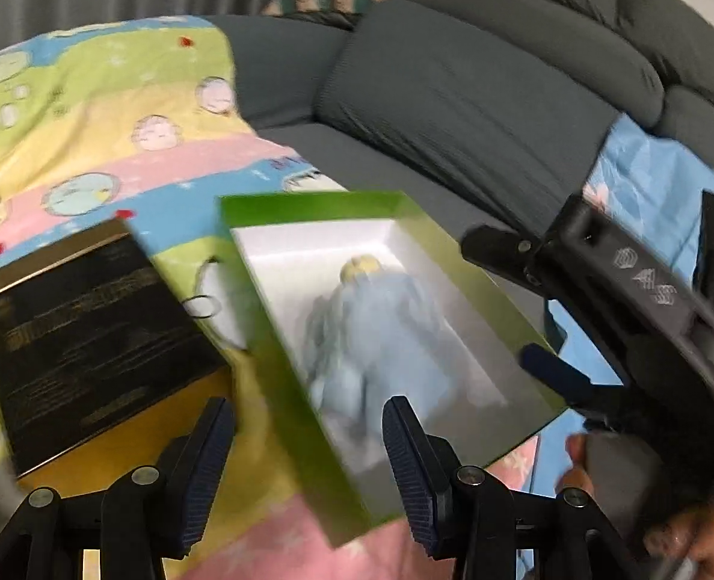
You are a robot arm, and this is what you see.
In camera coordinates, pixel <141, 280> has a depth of 171 millimeters.
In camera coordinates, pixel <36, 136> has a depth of 325 millimeters.
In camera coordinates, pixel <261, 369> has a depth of 241 millimeters.
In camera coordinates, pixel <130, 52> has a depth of 386 millimeters.
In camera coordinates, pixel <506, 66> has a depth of 566 millimeters.
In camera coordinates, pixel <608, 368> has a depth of 418 millimeters.
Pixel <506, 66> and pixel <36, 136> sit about 778 millimeters from each other.
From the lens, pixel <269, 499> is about 188 millimeters away.
